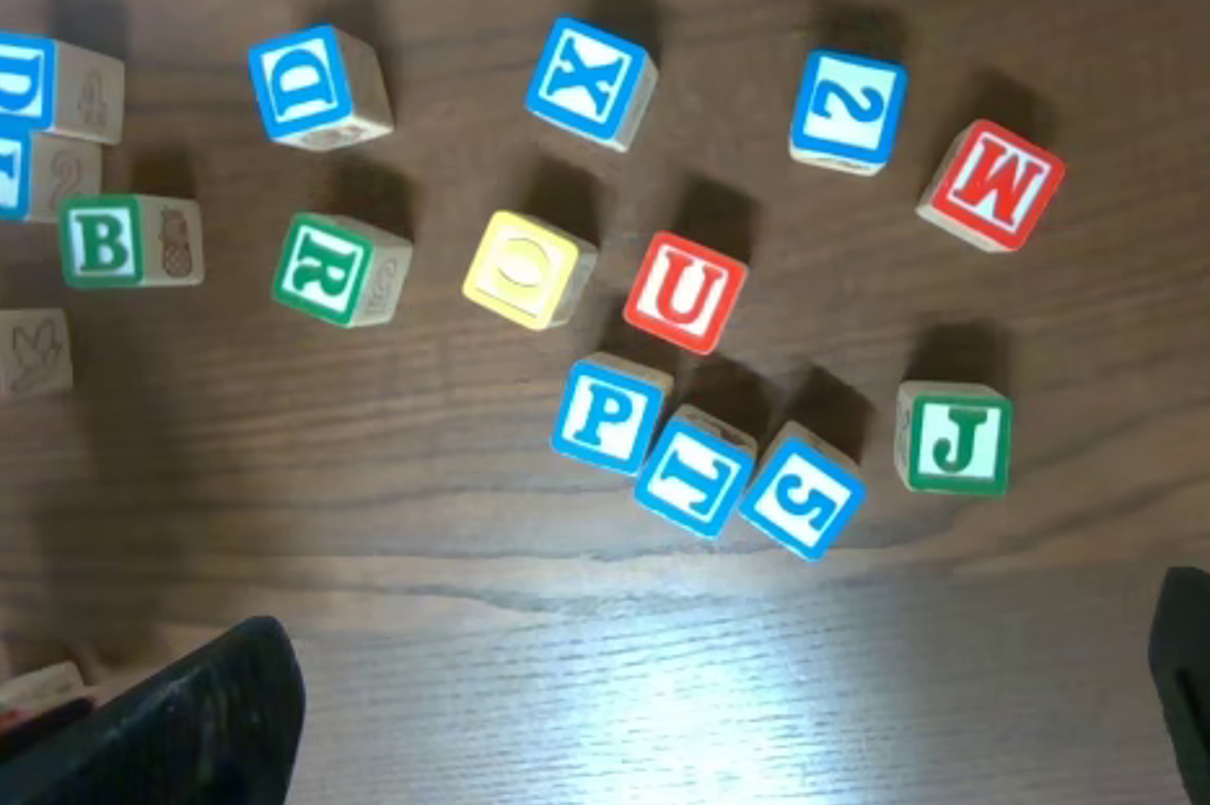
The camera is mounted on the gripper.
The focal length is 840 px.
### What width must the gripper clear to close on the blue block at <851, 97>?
31mm.

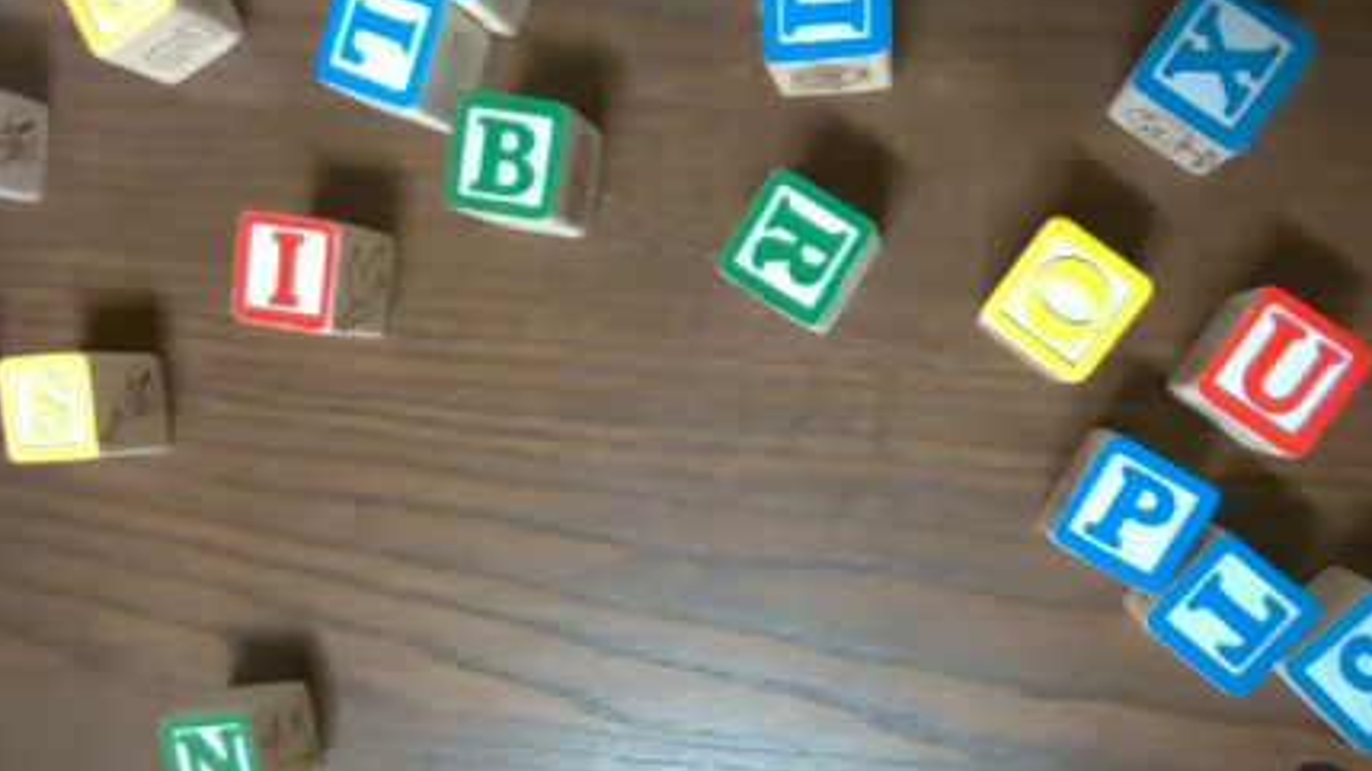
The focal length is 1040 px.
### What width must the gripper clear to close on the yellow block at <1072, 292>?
30mm.

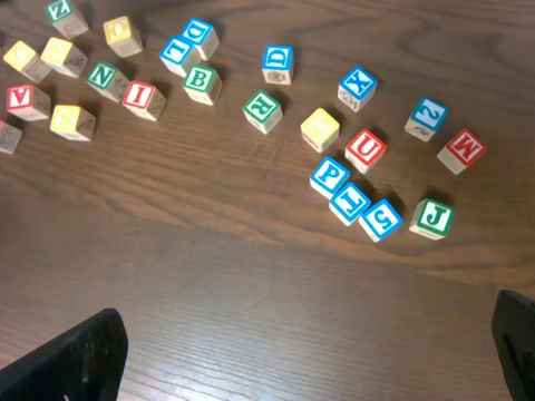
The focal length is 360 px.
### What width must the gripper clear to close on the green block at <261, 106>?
31mm.

